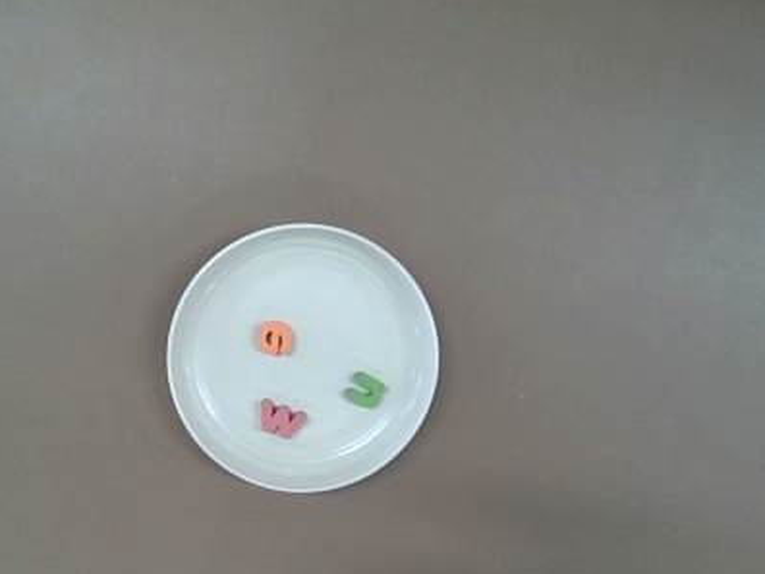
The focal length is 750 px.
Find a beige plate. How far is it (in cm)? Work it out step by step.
Position in the image: (331, 292)
Edge pixels: (167, 359), (439, 359)
Size in the image = 439 - 167 = 272 px
Physical size: about 19.9 cm
Distance = focal length * physical size / size in the image = 750 * 19.9 / 272 = 54.9 cm
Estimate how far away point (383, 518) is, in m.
0.60
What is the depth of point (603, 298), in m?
0.56
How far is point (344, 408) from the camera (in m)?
0.57
